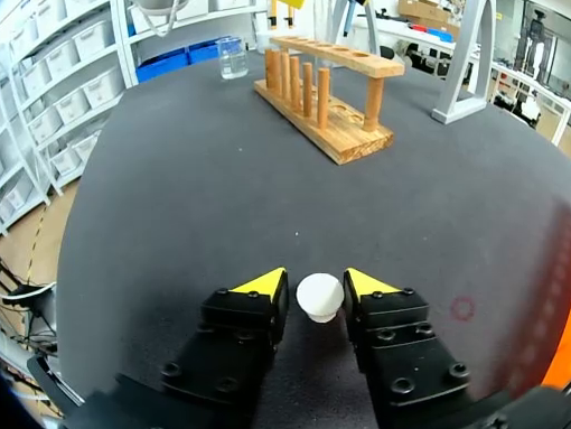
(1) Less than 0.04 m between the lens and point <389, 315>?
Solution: No.
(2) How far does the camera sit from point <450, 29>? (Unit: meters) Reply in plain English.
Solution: The depth of point <450, 29> is 1.714 m.
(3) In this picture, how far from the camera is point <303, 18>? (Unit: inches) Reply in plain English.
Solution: From where the picture was taken, point <303, 18> is about 73.9 in away.
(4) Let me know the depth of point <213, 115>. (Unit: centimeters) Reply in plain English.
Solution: In camera coordinates, point <213, 115> has a depth of 29.8 cm.
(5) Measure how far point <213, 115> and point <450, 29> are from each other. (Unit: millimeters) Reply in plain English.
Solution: As the crow flies, point <213, 115> to point <450, 29> is 3335 mm.
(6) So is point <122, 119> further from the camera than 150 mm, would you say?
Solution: Yes.
